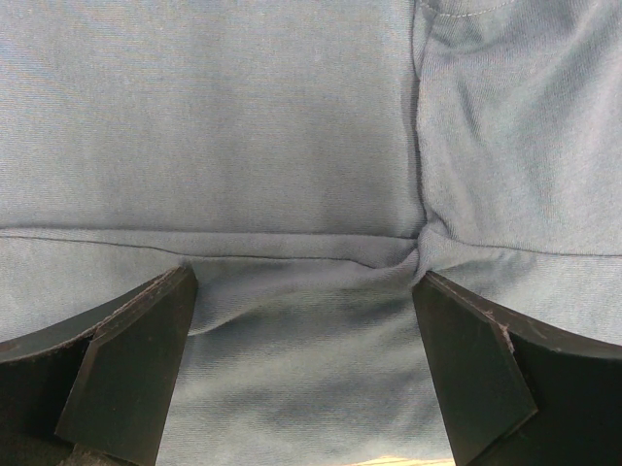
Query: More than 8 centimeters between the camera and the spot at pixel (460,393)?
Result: yes
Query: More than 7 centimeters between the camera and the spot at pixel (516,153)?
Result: yes
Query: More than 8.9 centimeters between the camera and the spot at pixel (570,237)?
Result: yes
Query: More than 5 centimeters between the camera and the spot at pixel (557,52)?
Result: yes
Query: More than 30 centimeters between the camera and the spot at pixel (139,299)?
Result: no
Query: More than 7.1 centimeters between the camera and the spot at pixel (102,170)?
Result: yes
